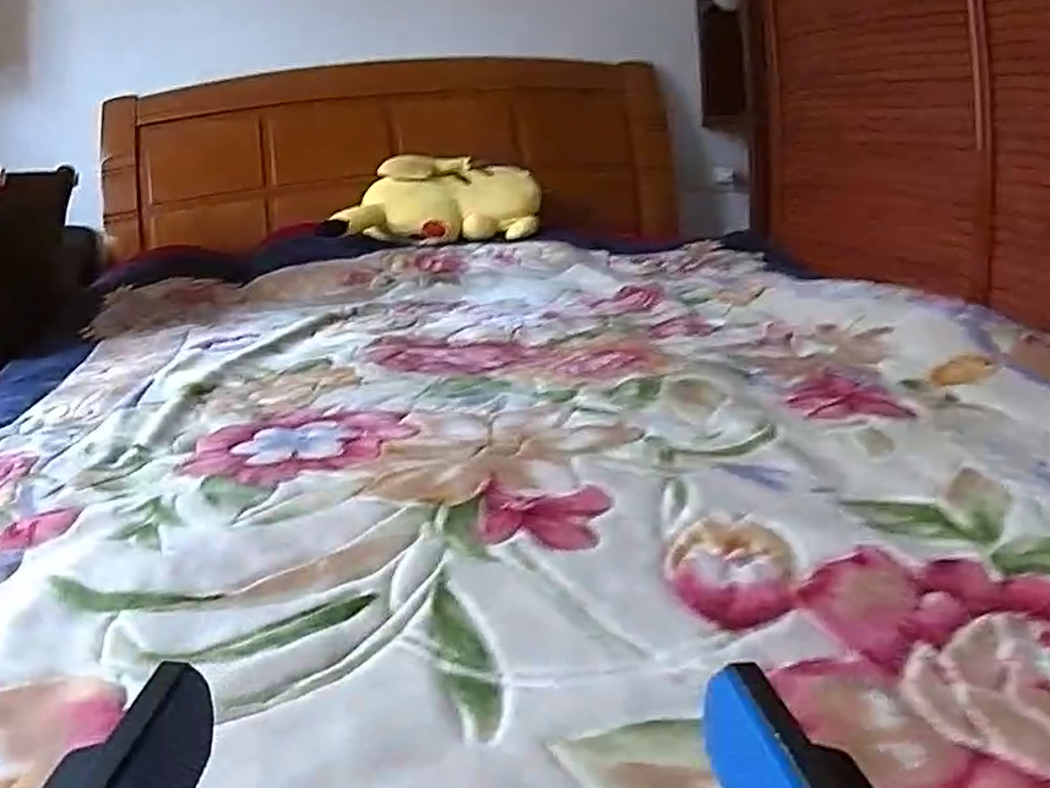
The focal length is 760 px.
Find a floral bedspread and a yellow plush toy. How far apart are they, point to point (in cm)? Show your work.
Floral bedspread: pixel (458, 525), depth ≈ 49.8 cm
Yellow plush toy: pixel (424, 199), depth ≈ 158.1 cm
Gap across the image ≈ 65.3 cm
Depth gap = 158.1 − 49.8 = 108.3 cm
Total distance = √(gap across the image² + depth gap²) = √(65.3² + 108.3²) = 126.5 cm
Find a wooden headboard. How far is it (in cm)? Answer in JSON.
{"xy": [219, 166], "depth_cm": 167.0}
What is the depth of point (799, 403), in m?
0.690
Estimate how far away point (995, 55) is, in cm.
82.0
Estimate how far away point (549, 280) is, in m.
1.435
